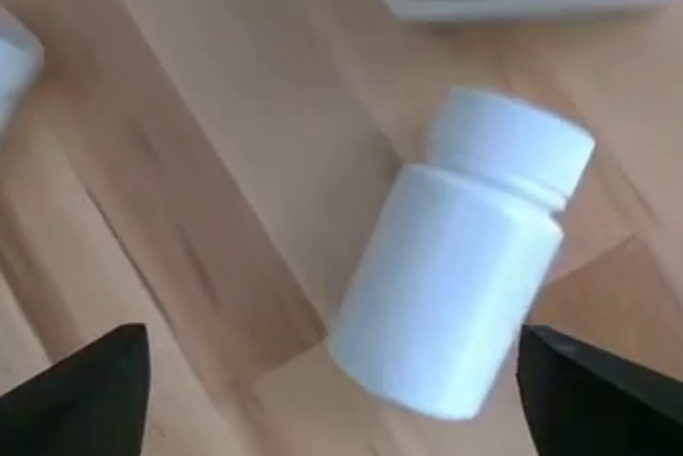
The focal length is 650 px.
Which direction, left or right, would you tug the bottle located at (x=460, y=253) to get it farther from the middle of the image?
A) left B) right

B

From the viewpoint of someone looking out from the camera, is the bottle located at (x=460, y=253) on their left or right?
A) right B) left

A

